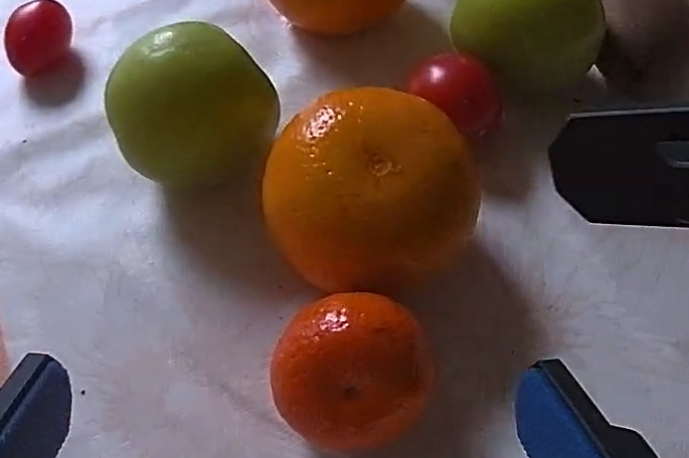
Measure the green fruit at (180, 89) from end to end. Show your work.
True size ≈ 4.9 cm
Opposite edges: (149, 32), (228, 176)
Size in the image = √((228 - 149)² + (176 - 32)²) = 164 px
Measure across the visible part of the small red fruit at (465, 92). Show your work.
True size ≈ 3.2 cm
Opposite edges: (423, 60), (500, 120)
Size in the image = √((500 - 423)² + (120 - 60)²) = 98 px
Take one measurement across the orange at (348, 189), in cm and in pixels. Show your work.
True size ≈ 5.6 cm
Opposite edges: (262, 189), (479, 189)
Size in the image = 479 - 262 = 217 px
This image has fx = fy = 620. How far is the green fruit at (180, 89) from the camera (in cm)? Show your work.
Distance = focal length · true size / size in the image = 620 · 4.9 / 164 = 18.5 cm
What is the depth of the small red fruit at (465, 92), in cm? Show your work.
Distance = focal length · true size / size in the image = 620 · 3.2 / 98 = 20.2 cm
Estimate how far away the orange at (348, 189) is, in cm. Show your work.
Distance = focal length · true size / size in the image = 620 · 5.6 / 217 = 16.0 cm
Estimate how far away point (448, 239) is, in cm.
15.3
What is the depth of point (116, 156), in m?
0.213
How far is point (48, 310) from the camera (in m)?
0.178
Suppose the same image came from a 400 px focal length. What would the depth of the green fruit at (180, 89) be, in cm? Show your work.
Distance = focal length · true size / size in the image = 400 · 4.9 / 164 = 12.0 cm
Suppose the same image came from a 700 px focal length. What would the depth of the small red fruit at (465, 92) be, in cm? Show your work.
Distance = focal length · true size / size in the image = 700 · 3.2 / 98 = 22.9 cm
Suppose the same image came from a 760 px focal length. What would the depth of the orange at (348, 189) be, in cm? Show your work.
Distance = focal length · true size / size in the image = 760 · 5.6 / 217 = 19.6 cm
